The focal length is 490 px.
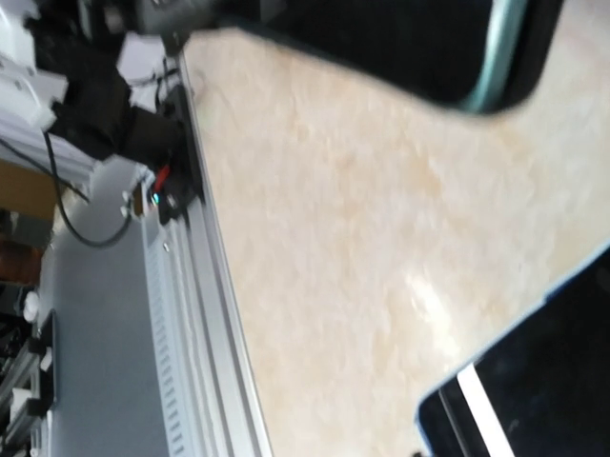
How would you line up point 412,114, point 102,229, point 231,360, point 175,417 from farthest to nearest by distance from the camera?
1. point 102,229
2. point 175,417
3. point 231,360
4. point 412,114

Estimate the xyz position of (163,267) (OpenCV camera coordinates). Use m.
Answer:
(-0.141, 0.039, 0.490)

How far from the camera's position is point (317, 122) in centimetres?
37.0

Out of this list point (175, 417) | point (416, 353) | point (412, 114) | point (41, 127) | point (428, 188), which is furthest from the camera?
point (41, 127)

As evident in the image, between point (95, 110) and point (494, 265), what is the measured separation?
1.260ft

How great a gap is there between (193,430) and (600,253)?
12.91 inches

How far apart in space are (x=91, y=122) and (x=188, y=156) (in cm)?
10.5

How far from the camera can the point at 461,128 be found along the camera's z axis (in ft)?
0.89

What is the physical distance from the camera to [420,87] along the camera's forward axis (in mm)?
114

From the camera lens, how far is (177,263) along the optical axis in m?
0.47

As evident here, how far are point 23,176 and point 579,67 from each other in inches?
65.90

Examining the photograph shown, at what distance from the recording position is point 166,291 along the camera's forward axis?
47.1 cm

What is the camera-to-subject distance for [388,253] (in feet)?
0.94

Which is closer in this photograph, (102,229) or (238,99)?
(238,99)

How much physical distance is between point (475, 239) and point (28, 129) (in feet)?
2.35

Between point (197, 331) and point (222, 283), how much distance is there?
50mm

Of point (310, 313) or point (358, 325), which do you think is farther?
point (310, 313)

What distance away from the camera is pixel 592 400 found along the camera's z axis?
0.17 meters

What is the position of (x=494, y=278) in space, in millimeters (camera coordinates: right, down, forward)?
(96, 25, 231)

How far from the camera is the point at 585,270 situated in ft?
0.62

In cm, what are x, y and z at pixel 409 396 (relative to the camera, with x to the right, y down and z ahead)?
(5.8, 8.9, 24.7)

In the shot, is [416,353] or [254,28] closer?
[254,28]

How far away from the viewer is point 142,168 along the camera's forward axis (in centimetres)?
61.2
